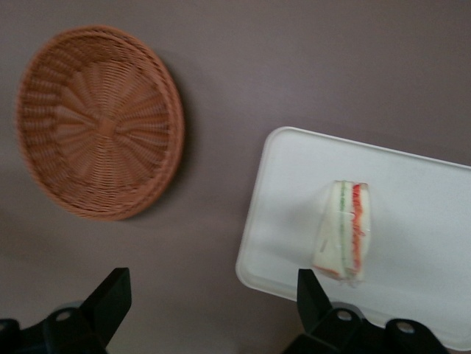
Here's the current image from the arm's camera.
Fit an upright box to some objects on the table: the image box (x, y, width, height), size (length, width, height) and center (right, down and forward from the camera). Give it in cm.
1. brown wicker basket: [17, 26, 167, 195], [28.0, 28.0, 5.9], [-20.7, -7.9, 45.9] cm

